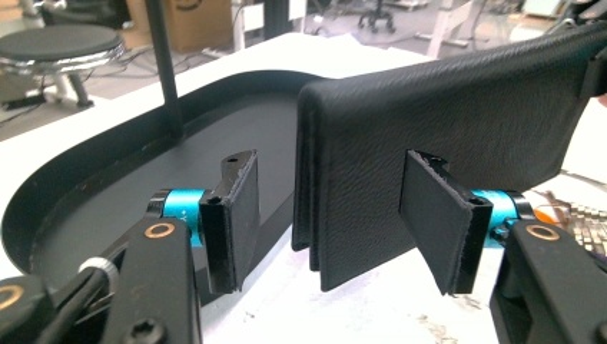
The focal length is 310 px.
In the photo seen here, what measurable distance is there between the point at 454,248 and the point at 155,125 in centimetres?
25.8

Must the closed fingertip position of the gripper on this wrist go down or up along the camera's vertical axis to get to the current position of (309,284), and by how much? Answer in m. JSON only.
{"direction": "down", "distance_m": 0.057}

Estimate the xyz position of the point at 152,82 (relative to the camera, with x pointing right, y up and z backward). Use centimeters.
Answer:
(-91.5, 54.0, -188.6)

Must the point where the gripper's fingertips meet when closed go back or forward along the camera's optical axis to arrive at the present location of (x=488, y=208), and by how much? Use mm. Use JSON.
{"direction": "back", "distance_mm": 46}

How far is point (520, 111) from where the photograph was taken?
0.437 feet

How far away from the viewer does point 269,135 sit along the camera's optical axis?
0.296 meters

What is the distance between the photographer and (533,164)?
0.539ft

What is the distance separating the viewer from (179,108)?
268mm

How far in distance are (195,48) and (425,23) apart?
2.539 metres

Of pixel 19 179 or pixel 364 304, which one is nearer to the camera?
pixel 364 304

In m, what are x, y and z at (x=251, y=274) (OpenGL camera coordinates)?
(-0.029, -0.059, -0.176)

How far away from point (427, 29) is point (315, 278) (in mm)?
3631

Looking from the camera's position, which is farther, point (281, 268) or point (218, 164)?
point (218, 164)

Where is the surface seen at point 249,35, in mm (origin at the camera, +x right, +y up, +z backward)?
(-403, 1042, -2377)

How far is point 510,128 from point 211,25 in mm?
2490

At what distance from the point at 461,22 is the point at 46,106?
9.996ft

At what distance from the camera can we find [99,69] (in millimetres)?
2018

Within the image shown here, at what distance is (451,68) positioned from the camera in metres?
0.104

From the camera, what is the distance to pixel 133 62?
7.015 ft

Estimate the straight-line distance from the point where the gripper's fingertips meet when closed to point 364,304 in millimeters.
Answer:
87

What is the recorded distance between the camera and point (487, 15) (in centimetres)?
299.5

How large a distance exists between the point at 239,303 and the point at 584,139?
39.5 cm

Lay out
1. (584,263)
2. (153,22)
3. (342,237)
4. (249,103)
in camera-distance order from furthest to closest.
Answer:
(249,103) > (153,22) > (342,237) > (584,263)

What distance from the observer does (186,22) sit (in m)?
2.127

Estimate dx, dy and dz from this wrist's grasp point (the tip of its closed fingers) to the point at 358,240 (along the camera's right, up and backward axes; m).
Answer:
(0.010, -0.019, -0.004)

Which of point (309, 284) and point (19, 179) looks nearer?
point (309, 284)

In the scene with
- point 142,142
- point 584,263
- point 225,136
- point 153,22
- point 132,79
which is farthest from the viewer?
point 132,79
